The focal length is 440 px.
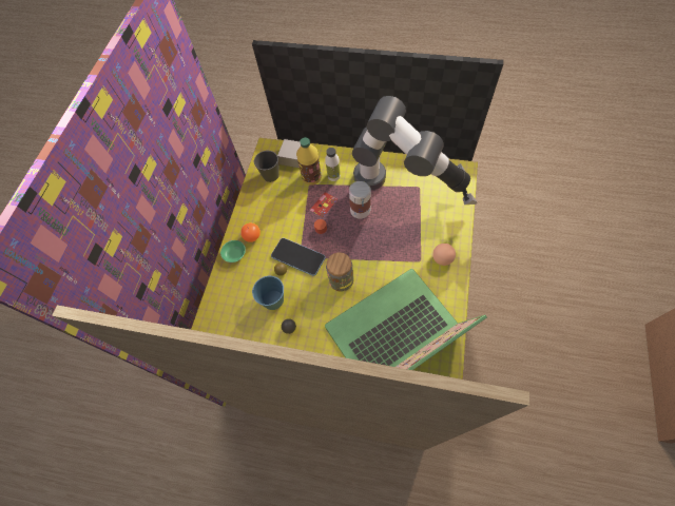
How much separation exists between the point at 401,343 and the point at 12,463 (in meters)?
1.949

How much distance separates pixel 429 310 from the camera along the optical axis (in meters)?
1.252

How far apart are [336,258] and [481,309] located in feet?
3.962

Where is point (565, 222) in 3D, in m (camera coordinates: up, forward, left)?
(0.162, 2.348, -1.227)

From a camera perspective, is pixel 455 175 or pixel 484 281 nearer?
pixel 455 175

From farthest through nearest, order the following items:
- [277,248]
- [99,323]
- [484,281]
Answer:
[484,281] > [277,248] > [99,323]

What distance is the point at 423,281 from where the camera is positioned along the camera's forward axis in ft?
4.244

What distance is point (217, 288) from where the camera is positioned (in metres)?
1.341

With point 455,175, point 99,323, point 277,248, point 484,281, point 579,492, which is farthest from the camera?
point 484,281

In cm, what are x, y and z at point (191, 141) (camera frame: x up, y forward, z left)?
(35.1, 137.7, 46.0)

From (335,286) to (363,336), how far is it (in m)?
0.165

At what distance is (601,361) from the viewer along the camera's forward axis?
2.014 m

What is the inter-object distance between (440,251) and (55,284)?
0.966 meters

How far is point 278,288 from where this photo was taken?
4.257 feet

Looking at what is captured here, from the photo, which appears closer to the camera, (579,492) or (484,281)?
(579,492)

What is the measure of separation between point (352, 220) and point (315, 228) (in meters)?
0.126

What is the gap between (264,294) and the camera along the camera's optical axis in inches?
51.58

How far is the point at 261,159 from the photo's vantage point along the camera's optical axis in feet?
4.868

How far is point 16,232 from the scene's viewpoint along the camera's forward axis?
31.67 inches

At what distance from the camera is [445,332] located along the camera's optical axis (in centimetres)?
119.8

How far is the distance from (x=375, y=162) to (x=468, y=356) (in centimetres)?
117.2

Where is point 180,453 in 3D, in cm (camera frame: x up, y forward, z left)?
(-89.7, 195.0, 69.9)
